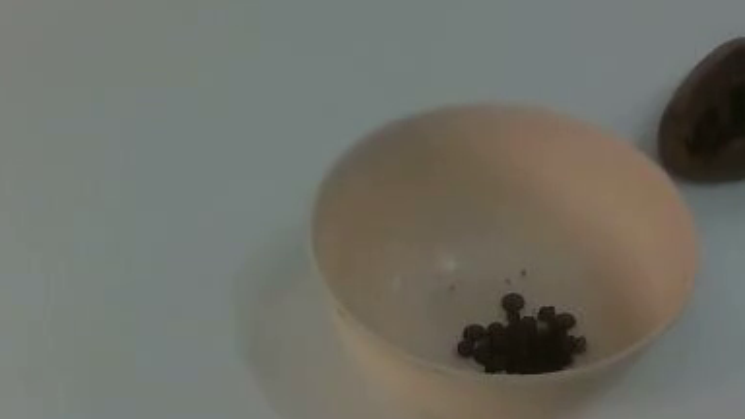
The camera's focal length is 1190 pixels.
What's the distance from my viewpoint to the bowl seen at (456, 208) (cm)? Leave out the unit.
51.8
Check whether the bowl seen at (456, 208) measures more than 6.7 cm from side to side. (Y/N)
Y
